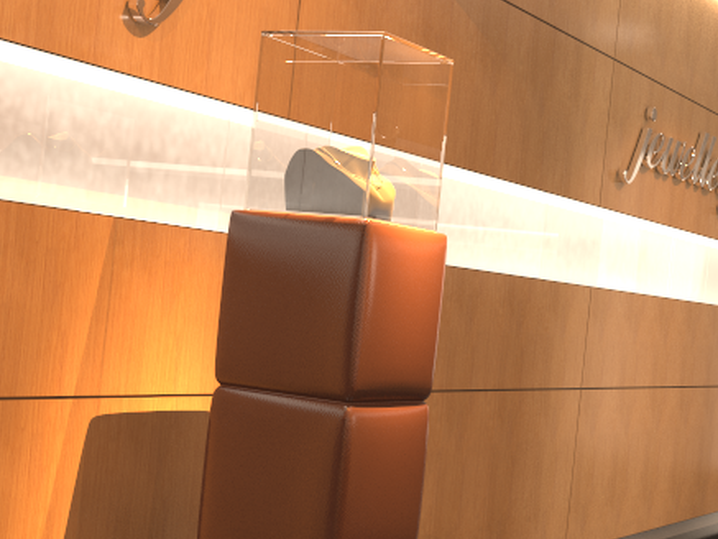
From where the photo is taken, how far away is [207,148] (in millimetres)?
4547

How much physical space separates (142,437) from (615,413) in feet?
12.7

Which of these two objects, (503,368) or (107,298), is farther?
(503,368)

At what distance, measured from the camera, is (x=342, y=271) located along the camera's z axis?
3.86 meters

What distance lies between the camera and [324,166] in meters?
3.95

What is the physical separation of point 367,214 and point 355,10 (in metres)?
1.52

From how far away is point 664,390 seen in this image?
27.3 feet

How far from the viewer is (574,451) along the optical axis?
23.7 ft

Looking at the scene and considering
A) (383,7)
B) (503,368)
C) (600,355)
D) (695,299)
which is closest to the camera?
(383,7)

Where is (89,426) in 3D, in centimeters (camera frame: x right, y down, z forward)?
(-76, 44, 418)

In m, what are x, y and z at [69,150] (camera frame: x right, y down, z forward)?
(-0.78, -0.32, 4.03)

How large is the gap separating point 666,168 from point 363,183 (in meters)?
4.40

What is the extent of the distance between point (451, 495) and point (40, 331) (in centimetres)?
259

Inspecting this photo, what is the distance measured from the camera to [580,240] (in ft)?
23.3

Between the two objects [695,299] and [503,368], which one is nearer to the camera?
[503,368]

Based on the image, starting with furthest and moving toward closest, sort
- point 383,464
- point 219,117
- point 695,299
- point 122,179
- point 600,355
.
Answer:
point 695,299 → point 600,355 → point 219,117 → point 122,179 → point 383,464

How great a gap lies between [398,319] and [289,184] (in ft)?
1.55

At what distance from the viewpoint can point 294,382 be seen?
3921mm

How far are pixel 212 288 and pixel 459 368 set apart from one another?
1756mm

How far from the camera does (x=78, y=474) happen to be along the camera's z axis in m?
4.15

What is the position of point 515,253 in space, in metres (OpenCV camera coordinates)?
(0.70, -0.07, 6.48)

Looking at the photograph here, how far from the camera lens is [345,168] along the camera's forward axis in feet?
12.9

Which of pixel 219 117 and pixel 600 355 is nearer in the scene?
pixel 219 117
